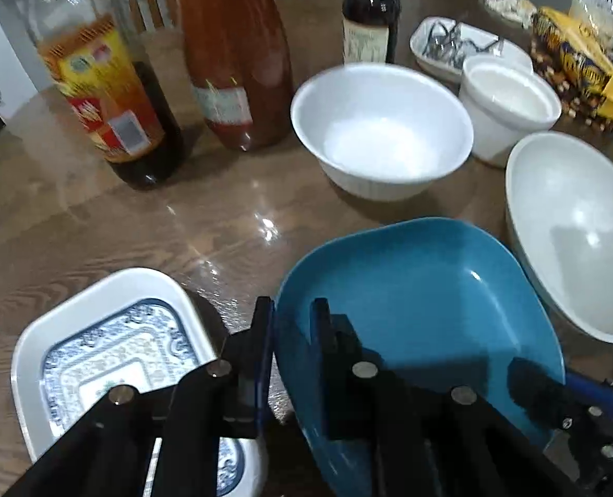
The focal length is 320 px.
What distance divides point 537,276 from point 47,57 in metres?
0.277

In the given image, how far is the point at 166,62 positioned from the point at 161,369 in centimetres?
35.8

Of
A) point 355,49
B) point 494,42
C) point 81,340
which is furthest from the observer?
point 494,42

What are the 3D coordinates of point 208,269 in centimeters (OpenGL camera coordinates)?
(-6.1, -1.4, -19.2)

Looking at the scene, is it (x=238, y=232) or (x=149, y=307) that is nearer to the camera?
(x=149, y=307)

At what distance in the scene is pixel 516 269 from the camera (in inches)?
5.37

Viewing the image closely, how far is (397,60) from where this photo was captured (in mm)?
293

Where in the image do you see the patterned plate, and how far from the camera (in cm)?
(107, 355), 15.7 cm

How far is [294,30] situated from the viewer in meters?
0.338

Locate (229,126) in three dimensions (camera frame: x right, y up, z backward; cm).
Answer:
(-5.3, 8.4, -20.4)

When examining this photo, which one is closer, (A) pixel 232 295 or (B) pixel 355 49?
(A) pixel 232 295

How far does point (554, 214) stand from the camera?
0.591 ft

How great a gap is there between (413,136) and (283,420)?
0.208m

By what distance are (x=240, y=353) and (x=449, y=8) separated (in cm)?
57.9

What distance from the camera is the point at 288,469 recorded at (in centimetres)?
13.6

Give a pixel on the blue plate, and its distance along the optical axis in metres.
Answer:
[427,303], 0.157 metres

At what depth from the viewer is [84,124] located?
16.1cm

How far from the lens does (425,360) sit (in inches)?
5.57

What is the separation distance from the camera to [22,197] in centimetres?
23.9
